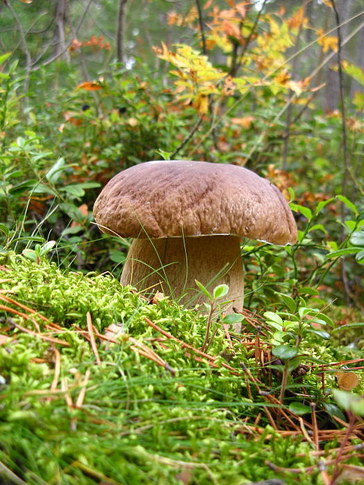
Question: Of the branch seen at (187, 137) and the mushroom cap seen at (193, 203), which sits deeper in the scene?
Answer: the branch

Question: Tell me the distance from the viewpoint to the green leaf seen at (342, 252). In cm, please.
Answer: 30.4 cm

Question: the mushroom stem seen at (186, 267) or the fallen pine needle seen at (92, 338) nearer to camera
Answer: the fallen pine needle

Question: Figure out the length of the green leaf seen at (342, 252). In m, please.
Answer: 0.021 m

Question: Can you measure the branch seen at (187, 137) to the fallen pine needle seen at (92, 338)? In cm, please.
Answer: 30.5 cm

